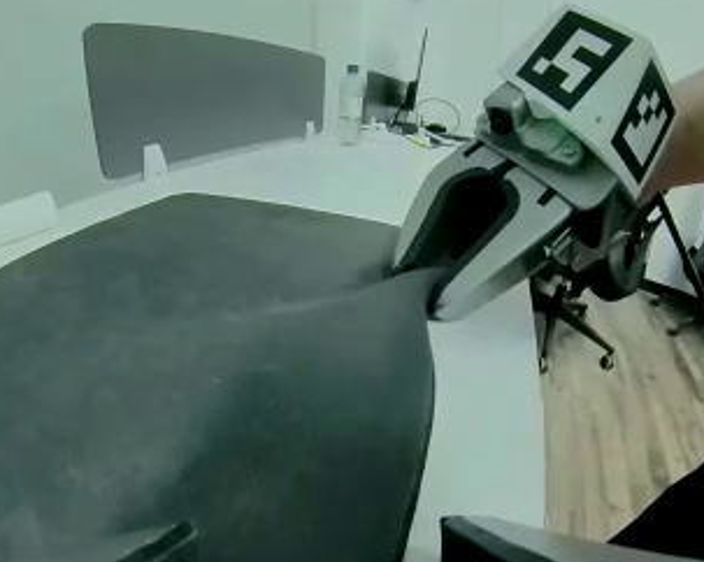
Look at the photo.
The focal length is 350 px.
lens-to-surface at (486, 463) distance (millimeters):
129
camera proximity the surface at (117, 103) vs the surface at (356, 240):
surface at (356, 240)
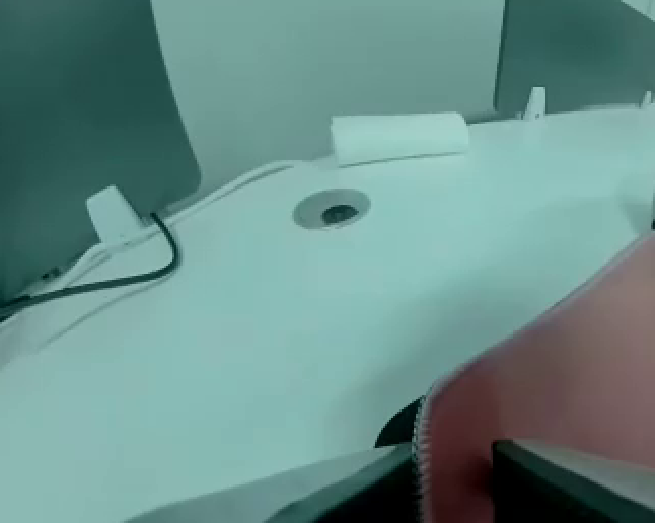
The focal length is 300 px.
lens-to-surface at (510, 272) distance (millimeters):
177
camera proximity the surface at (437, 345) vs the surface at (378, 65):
surface at (437, 345)
